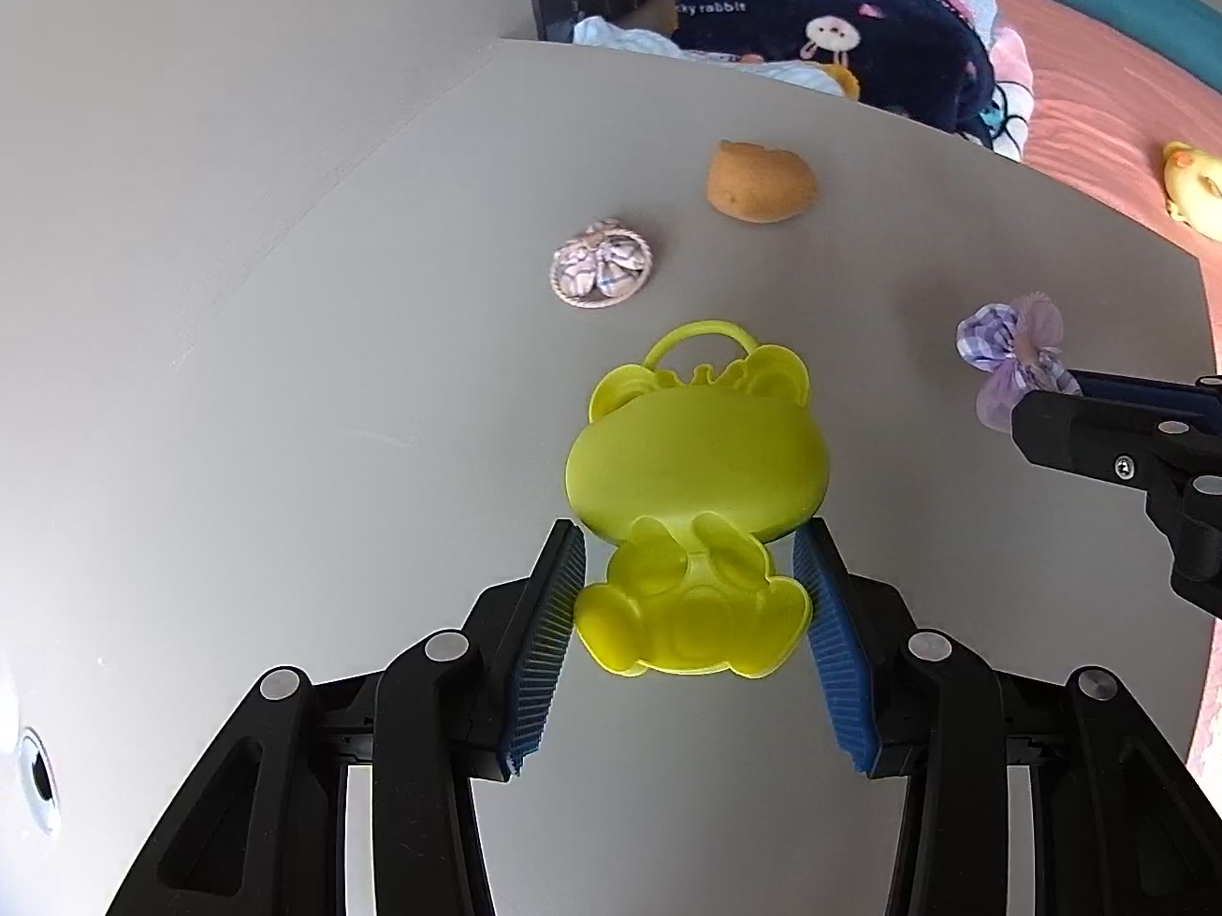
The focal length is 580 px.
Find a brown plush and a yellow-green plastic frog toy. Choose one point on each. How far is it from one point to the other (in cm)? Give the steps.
Brown plush: pixel (754, 181), depth: about 21.5 cm
Yellow-green plastic frog toy: pixel (707, 468), depth: about 10.6 cm
Gap in the image plane: about 10.3 cm
Depth gap = 21.5 - 10.6 = 10.9 cm
Distance = sqrt(gap in the image plane^2 + depth gap^2) = sqrt(10.3^2 + 10.9^2) = 15.0 cm
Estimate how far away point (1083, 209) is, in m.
0.25
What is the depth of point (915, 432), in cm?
18.9
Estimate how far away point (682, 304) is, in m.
0.22
